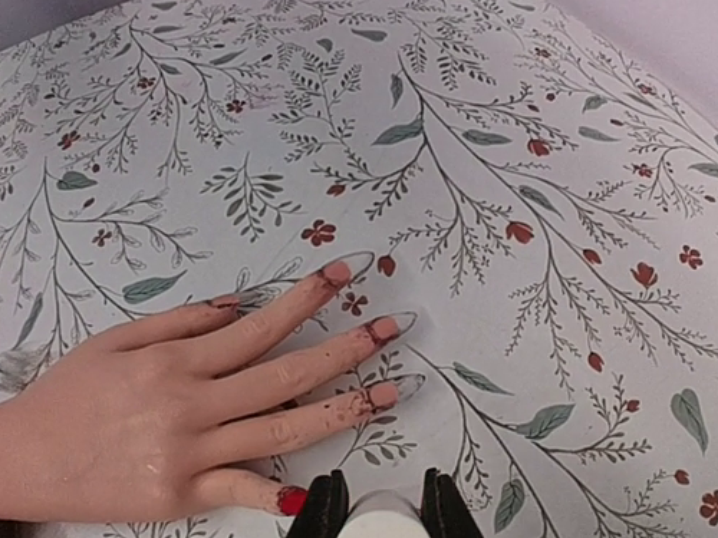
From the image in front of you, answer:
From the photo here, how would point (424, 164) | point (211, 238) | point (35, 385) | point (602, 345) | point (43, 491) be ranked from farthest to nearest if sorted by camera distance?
point (424, 164)
point (211, 238)
point (602, 345)
point (35, 385)
point (43, 491)

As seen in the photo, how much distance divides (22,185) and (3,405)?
180mm

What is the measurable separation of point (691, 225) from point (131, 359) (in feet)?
1.010

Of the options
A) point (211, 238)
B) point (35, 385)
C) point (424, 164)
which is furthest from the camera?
point (424, 164)

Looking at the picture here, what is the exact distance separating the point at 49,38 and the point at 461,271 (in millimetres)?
475

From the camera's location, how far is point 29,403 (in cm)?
16.2

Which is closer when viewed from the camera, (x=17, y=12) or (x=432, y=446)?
(x=432, y=446)

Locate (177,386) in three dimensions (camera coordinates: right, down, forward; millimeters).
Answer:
(-67, 44, 170)

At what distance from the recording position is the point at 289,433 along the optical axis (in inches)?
6.82

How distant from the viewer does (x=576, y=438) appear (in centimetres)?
18.6

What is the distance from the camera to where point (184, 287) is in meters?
0.231

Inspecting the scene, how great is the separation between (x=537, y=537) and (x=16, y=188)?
35.8 centimetres

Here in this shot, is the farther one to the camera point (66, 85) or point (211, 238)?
point (66, 85)

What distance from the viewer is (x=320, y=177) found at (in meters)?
0.273

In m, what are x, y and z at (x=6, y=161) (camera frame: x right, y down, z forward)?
(-0.261, -0.075, 0.290)

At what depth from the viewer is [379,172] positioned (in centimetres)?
27.5

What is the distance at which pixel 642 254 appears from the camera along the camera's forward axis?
0.240 meters

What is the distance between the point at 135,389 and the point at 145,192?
0.141 metres

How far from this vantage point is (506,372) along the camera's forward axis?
20.5 centimetres

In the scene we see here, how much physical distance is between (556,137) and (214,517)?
0.949 feet

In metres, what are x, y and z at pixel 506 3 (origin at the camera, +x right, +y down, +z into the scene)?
(0.141, -0.256, 0.409)

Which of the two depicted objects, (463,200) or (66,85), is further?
(66,85)

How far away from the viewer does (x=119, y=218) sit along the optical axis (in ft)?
0.845
